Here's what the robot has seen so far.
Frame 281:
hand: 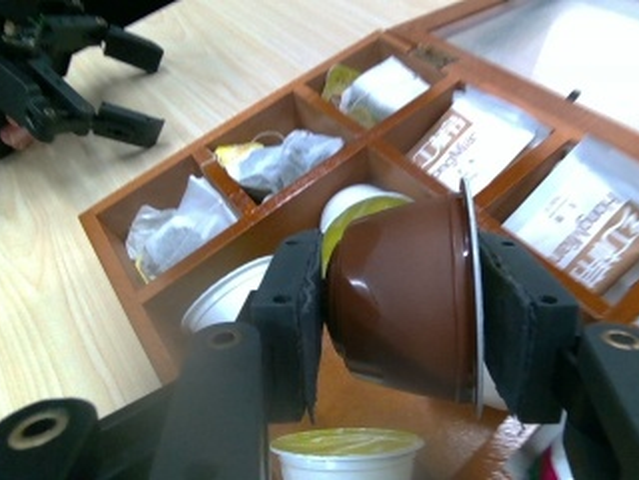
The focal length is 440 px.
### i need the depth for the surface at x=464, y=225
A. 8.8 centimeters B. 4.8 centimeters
A

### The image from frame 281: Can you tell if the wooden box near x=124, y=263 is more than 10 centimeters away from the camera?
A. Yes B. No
A

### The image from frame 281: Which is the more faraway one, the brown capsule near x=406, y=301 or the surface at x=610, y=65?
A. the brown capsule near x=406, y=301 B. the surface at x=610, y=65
B

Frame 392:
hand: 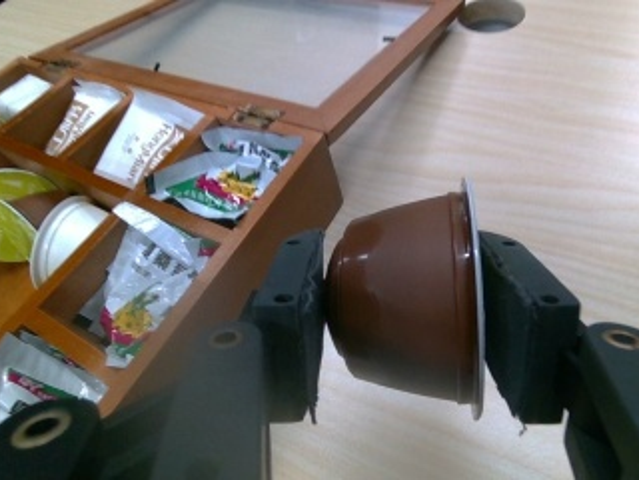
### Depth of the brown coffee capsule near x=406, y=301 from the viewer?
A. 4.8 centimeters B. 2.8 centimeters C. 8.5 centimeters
C

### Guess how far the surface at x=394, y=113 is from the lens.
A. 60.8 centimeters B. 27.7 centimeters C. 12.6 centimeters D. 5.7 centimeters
B

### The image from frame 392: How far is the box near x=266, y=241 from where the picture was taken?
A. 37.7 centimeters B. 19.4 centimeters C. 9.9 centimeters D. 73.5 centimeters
B

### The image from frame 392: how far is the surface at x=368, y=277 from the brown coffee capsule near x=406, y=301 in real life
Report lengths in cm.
0.9 centimeters

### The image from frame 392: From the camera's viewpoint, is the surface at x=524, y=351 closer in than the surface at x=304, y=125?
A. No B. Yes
B

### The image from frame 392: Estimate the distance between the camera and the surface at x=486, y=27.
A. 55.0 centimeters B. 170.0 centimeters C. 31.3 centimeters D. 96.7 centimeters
C

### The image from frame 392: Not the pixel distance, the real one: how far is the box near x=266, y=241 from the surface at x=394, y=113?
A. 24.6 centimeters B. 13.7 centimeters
B

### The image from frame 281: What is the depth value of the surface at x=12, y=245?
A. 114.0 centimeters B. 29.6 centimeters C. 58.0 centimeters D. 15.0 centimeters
B

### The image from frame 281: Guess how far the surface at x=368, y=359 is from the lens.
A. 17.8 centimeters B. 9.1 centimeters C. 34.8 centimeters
B

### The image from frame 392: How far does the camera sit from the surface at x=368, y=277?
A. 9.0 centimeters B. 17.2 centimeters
A

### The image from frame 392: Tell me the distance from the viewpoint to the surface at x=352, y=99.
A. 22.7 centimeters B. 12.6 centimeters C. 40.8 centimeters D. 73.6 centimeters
A

